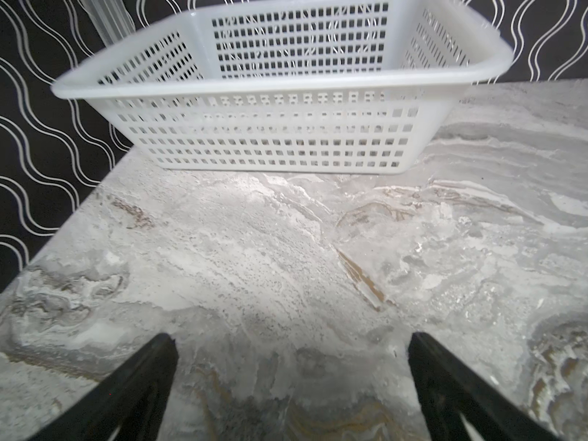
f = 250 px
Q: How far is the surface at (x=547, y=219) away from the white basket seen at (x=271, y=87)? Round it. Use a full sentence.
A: Going straight from the surface at (x=547, y=219) to the white basket seen at (x=271, y=87) covers 23 centimetres.
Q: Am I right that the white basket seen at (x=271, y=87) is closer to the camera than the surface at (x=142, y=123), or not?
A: Yep.
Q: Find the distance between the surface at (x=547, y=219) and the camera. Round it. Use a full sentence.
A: In camera coordinates, the surface at (x=547, y=219) has a depth of 19 centimetres.
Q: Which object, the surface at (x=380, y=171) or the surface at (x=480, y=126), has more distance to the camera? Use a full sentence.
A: Comparing how far the surface at (x=380, y=171) and the surface at (x=480, y=126) are from the camera, the farther is the surface at (x=480, y=126).
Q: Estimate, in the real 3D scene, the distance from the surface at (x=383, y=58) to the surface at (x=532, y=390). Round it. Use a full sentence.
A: The actual distance between the surface at (x=383, y=58) and the surface at (x=532, y=390) is close to 38 centimetres.
